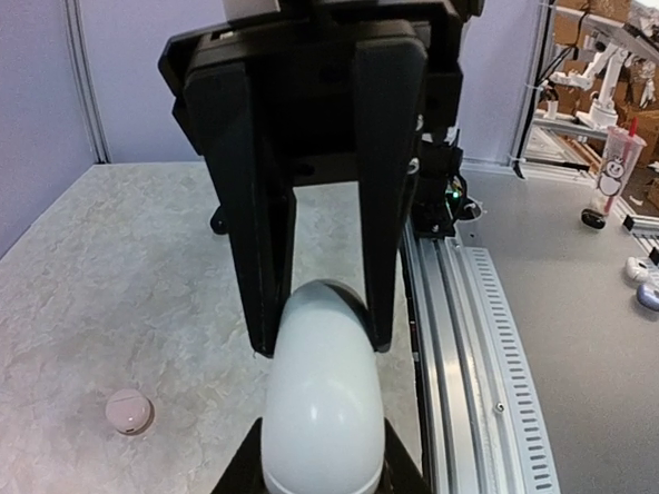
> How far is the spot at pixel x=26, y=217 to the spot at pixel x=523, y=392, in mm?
892 mm
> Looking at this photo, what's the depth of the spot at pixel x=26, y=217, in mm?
596 mm
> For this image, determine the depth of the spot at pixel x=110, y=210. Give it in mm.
637 mm
